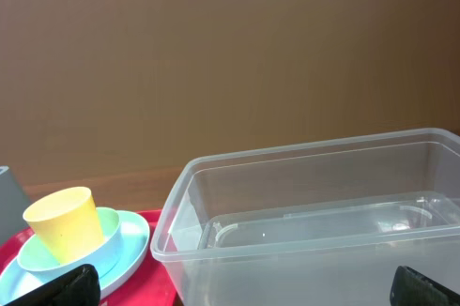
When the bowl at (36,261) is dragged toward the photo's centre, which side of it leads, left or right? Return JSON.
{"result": "right"}
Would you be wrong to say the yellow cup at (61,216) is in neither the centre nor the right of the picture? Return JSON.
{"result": "no"}
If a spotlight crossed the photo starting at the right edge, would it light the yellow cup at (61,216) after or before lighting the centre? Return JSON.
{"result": "after"}
